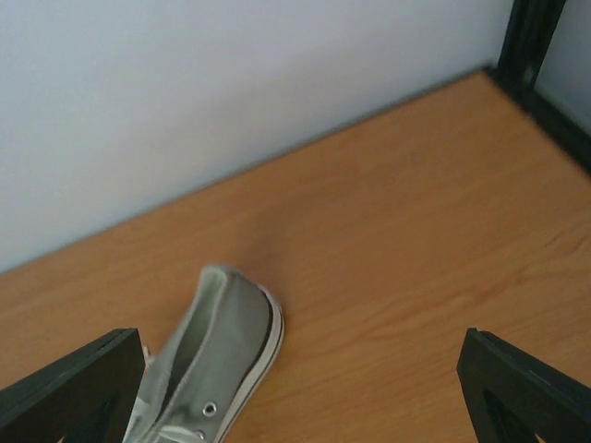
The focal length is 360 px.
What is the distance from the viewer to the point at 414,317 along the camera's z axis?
0.256 meters

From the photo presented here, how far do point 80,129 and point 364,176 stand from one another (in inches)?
9.56

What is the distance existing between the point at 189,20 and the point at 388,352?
270 millimetres

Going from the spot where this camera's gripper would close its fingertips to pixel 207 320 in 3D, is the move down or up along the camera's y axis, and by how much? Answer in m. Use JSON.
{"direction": "down", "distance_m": 0.027}

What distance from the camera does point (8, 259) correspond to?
38.5 centimetres

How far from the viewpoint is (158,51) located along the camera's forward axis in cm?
26.3

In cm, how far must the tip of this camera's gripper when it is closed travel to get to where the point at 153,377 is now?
15.7

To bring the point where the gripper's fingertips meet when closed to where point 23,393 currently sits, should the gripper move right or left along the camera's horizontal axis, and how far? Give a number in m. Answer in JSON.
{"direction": "left", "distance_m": 0.046}

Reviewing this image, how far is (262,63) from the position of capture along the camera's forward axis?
0.297 metres

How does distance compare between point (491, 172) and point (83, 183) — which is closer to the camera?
point (491, 172)

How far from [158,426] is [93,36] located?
251 mm

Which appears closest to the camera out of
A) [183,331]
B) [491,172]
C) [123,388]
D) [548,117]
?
[123,388]

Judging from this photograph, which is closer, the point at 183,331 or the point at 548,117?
the point at 183,331

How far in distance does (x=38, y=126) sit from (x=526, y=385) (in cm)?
34.2

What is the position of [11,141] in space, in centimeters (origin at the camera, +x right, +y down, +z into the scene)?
(-22.5, -6.3, 28.4)

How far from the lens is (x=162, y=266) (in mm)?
335

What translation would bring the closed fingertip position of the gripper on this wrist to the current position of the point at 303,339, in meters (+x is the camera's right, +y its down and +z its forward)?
(0.004, 0.054, 0.173)

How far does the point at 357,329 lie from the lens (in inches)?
10.29

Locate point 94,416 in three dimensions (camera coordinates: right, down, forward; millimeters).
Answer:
(-45, 43, 79)

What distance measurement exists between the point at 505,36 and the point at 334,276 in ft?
0.974

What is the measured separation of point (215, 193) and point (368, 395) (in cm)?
23.0

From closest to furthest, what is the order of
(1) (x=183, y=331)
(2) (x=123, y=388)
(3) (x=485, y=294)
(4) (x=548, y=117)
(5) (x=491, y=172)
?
1. (2) (x=123, y=388)
2. (1) (x=183, y=331)
3. (3) (x=485, y=294)
4. (5) (x=491, y=172)
5. (4) (x=548, y=117)

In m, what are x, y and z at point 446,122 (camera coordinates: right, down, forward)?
(0.140, -0.092, 0.336)

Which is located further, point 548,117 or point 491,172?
point 548,117

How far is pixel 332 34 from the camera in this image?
0.296 m

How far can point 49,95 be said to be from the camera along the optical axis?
0.264 metres

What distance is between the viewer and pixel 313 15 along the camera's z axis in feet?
0.914
